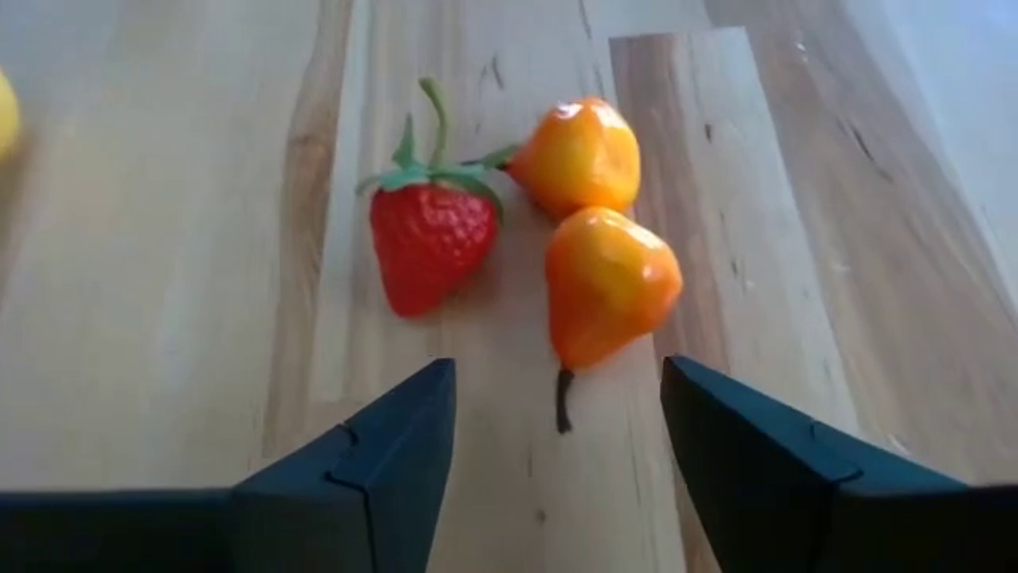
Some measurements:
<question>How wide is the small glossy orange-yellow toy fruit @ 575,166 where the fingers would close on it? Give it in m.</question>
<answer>0.030 m</answer>
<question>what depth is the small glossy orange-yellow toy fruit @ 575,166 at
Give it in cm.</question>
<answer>12.3 cm</answer>
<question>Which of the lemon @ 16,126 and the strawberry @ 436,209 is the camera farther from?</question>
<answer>the lemon</answer>
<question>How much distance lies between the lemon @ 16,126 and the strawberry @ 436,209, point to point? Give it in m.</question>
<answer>0.154 m</answer>
